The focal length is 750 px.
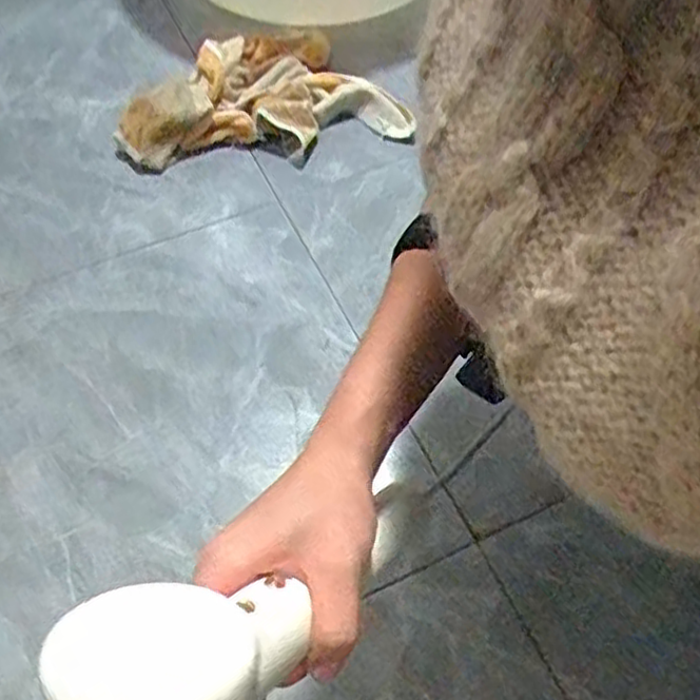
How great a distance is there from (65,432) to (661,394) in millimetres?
513

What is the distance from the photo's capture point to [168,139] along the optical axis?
0.76 meters

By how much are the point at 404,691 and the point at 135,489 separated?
0.26 metres

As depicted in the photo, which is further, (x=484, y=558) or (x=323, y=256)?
(x=323, y=256)

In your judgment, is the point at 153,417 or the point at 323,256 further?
the point at 323,256

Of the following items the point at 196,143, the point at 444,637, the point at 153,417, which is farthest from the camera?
the point at 196,143

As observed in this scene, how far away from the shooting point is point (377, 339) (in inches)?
15.79

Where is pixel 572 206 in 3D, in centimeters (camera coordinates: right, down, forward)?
(7.4, -4.8, 24.8)

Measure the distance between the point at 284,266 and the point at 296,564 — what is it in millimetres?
418

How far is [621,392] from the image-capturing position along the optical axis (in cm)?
24.0

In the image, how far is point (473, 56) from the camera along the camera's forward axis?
0.27 metres

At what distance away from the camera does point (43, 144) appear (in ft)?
2.55

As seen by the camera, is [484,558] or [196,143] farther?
[196,143]

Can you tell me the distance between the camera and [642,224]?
0.783 feet

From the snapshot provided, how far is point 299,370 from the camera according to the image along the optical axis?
653mm

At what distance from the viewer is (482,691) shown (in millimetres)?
521

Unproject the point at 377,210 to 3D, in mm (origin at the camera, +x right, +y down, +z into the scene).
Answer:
(28, -141, 756)

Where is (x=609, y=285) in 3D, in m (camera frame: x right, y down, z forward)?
(0.083, -0.021, 0.241)

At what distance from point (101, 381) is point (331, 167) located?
0.32 metres

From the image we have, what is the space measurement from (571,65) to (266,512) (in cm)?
22.3

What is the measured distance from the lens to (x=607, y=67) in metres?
0.23

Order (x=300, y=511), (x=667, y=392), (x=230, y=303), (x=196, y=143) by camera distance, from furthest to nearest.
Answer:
(x=196, y=143) → (x=230, y=303) → (x=300, y=511) → (x=667, y=392)

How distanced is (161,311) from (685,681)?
1.669ft
